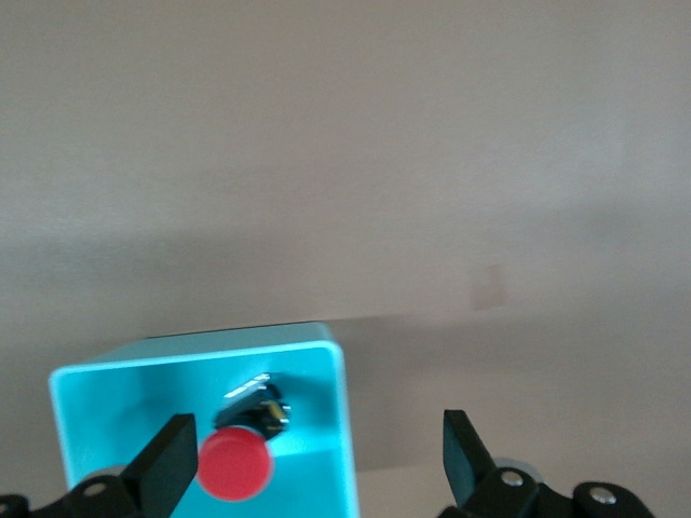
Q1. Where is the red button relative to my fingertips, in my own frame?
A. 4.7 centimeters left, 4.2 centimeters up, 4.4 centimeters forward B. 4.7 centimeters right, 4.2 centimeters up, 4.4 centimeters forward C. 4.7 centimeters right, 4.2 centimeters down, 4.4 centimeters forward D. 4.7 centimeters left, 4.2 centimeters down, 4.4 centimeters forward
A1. D. 4.7 centimeters left, 4.2 centimeters down, 4.4 centimeters forward

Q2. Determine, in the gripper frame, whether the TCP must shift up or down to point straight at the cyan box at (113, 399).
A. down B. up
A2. A. down

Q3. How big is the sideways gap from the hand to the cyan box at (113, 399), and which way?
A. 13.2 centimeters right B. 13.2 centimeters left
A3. B. 13.2 centimeters left

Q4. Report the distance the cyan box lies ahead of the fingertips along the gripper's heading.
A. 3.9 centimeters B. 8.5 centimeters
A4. B. 8.5 centimeters

